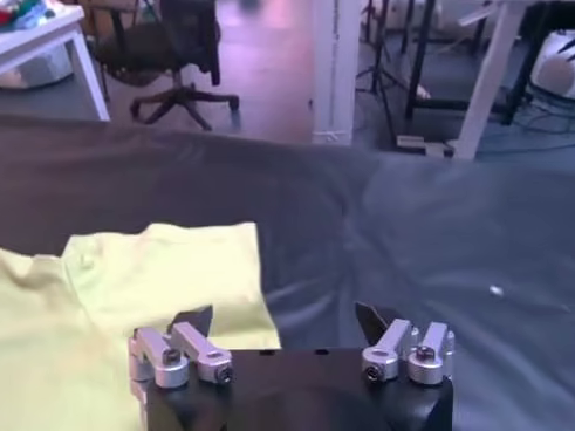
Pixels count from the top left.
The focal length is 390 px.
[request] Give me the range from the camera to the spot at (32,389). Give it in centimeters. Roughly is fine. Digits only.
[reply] 23
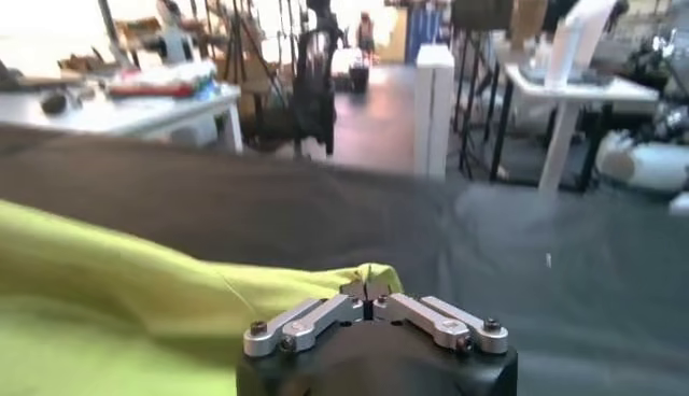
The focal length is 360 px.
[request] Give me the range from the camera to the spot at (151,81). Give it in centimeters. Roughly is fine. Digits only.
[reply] 108
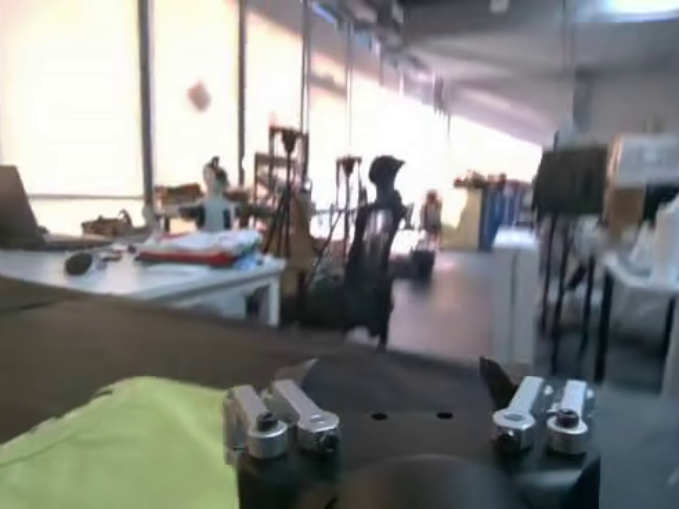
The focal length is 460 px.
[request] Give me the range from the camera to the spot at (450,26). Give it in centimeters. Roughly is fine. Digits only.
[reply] 642
